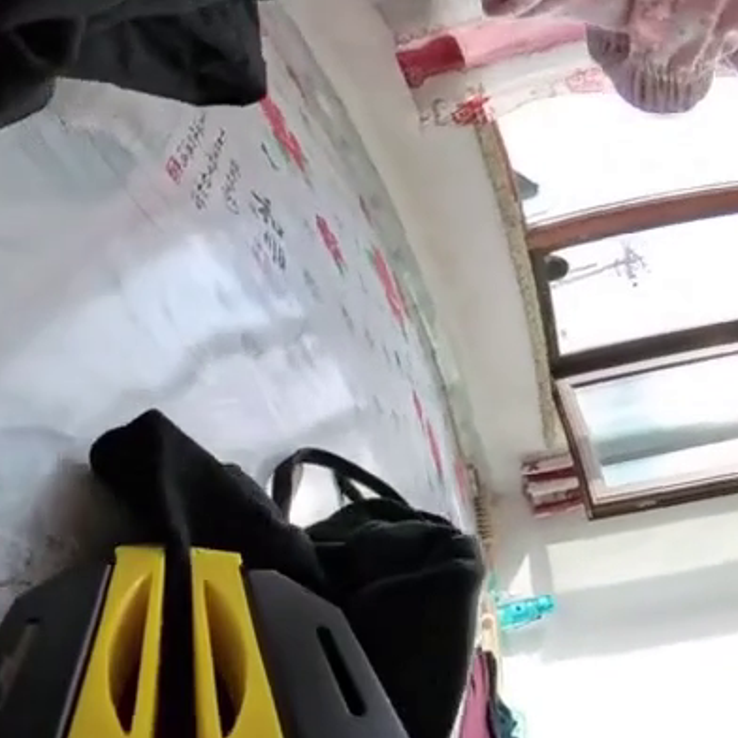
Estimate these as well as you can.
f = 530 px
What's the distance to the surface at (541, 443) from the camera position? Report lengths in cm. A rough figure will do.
210
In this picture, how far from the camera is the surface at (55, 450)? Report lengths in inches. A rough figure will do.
6
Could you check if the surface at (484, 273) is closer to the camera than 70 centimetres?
Nope.
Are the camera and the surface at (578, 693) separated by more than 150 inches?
Nope.
